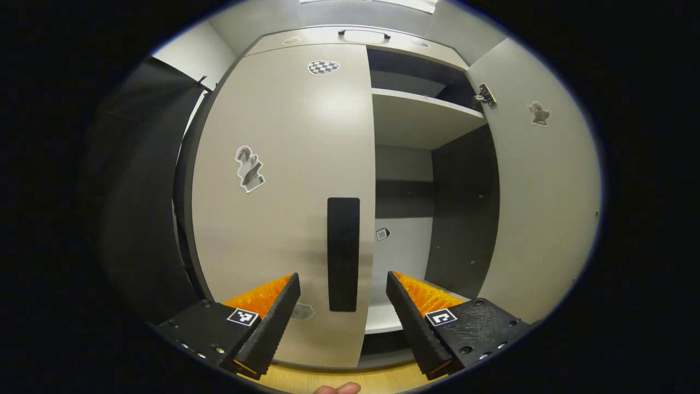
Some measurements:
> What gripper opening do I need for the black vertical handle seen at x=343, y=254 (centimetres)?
That'd be about 2.9 cm.
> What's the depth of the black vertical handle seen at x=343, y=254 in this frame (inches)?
It's 6.1 in away.
